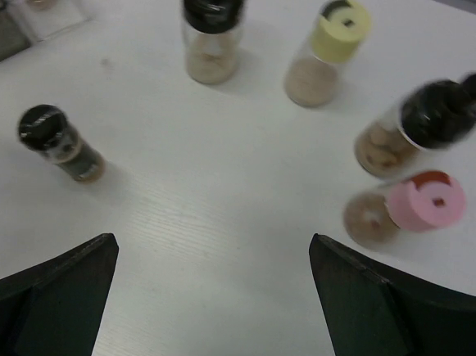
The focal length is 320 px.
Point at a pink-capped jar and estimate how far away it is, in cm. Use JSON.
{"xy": [428, 200], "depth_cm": 24.8}
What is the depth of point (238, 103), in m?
0.381
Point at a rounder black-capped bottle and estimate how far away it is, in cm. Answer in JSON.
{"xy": [45, 130], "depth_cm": 25.7}
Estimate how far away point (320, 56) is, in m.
0.309
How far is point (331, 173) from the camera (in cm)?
36.4
